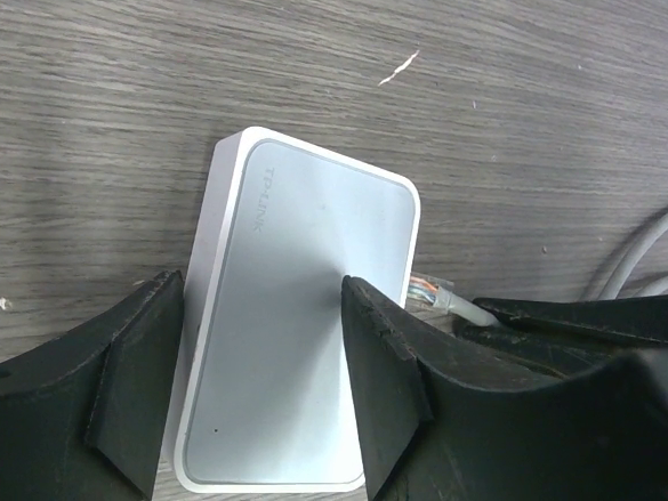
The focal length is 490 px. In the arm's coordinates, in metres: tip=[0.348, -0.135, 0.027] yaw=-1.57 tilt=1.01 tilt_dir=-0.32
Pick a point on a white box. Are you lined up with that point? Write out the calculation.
White box: at (310, 216)
Going straight down, the gripper lands at: (259, 289)
Error right in the image ≈ 0.009 m
Error up in the image ≈ 0.021 m
Image right, in the arm's axes = (cos(yaw), sin(yaw)) = (cos(-1.57), sin(-1.57)) = (0.001, -1.000)
Image up, in the arm's axes = (-sin(yaw), cos(yaw)) = (1.000, 0.001)
Move = error right * image right + error up * image up = 0.009 * (0.001, -1.000) + 0.021 * (1.000, 0.001) = (0.021, -0.009) m
New position = tip + move = (0.348, -0.135) + (0.021, -0.009) = (0.369, -0.144) m
Distance to move = sqrt(0.021^2 + (-0.009)^2) = 0.023 m
Lined up (within 0.02 m)? 0.023 >= 0.02, so no
